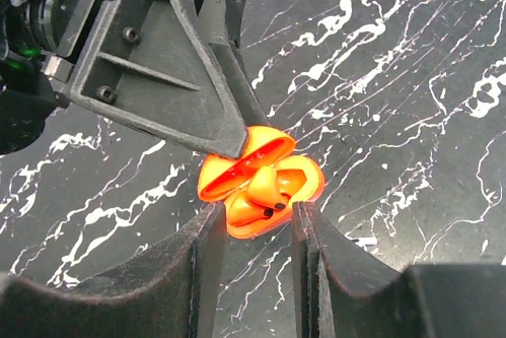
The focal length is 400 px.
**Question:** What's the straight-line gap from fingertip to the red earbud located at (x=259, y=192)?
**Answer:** 1.4 centimetres.

